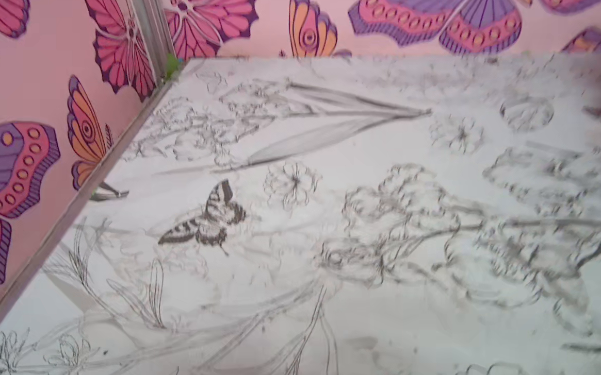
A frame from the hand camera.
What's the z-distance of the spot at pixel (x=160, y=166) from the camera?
36.6 cm
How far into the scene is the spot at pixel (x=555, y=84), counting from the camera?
43.7 cm
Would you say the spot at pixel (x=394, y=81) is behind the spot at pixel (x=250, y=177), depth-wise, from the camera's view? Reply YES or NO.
YES
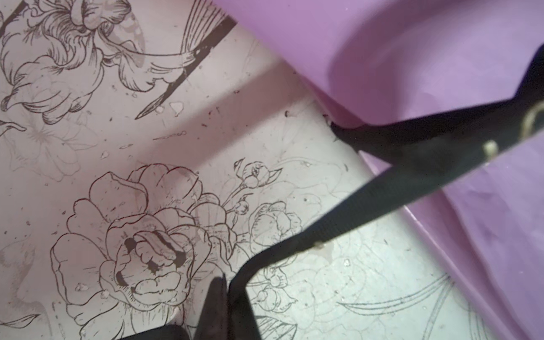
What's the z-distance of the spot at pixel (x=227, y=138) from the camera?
15.0 cm
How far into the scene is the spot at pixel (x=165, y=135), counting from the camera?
14.8 cm
